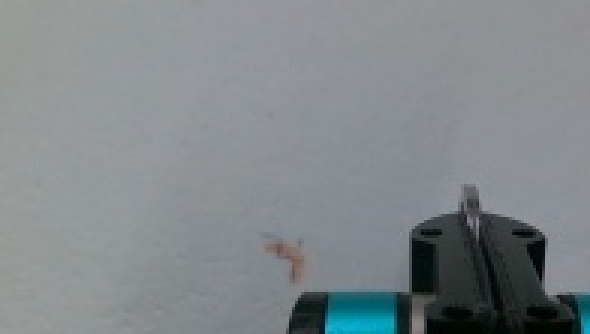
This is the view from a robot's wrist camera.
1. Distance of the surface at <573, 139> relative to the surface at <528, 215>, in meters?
Roughly 0.022 m.
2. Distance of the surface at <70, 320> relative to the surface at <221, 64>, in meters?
Roughly 0.069 m.
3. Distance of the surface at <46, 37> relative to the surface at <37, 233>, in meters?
Roughly 0.053 m.
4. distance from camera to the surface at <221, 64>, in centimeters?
Roughly 17.0 cm.
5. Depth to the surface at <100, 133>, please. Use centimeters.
Roughly 16.8 cm.
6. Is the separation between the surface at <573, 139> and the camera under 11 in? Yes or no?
Yes.
